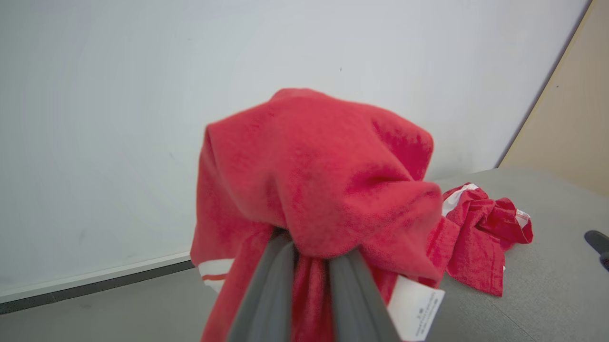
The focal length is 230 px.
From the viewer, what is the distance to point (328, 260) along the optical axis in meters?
0.076

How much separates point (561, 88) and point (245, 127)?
1.779 metres

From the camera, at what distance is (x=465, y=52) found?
31.37 inches

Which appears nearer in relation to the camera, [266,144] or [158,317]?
[266,144]

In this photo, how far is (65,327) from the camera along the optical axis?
49.2cm

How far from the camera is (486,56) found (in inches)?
34.09

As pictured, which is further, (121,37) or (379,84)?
(379,84)

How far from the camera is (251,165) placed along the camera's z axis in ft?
0.279

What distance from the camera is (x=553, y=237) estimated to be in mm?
492

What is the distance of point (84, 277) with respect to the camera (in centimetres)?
53.2

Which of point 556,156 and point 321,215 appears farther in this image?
point 556,156

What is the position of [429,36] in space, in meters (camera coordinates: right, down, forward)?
(0.377, -0.445, 0.687)

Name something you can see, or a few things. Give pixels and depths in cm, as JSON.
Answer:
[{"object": "fabric", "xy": [323, 176], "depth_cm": 7.0}]

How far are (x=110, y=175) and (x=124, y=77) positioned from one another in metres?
0.202

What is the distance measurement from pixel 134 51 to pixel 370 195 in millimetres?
505

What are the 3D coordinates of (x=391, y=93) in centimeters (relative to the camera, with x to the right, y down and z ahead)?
(27.4, -28.2, 73.4)

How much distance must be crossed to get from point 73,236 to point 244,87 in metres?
0.502

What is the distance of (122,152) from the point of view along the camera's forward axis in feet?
1.499
